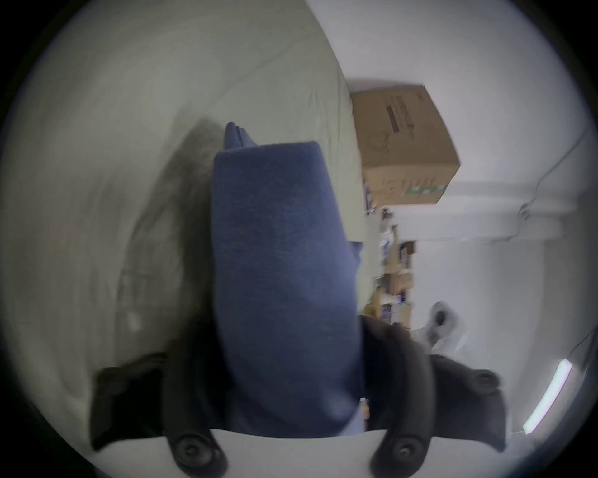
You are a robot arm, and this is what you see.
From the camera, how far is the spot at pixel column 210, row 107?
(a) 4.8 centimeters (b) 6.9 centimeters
(b)
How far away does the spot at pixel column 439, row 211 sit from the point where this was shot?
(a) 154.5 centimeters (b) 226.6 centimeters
(b)
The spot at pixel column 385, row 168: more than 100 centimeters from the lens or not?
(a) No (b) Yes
(a)
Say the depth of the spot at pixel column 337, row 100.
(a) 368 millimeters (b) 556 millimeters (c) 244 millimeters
(a)
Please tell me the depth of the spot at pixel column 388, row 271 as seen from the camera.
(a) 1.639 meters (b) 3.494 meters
(a)
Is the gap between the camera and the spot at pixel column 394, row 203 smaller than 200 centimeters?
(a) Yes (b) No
(a)
